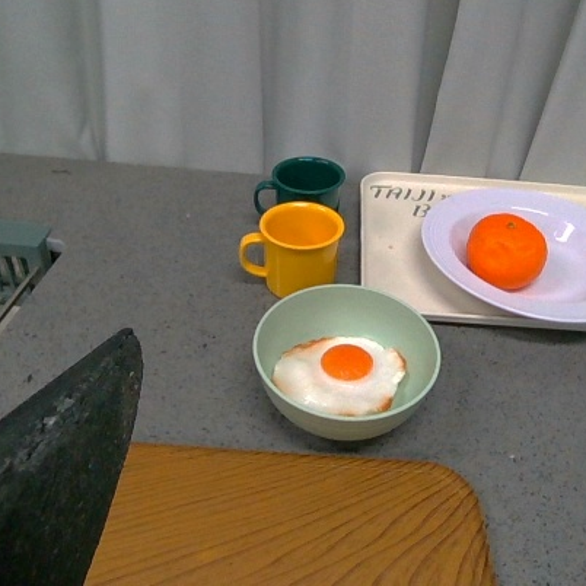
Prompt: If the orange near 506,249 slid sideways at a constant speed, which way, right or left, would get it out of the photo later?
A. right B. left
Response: B

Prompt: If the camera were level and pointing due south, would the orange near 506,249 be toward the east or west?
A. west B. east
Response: A

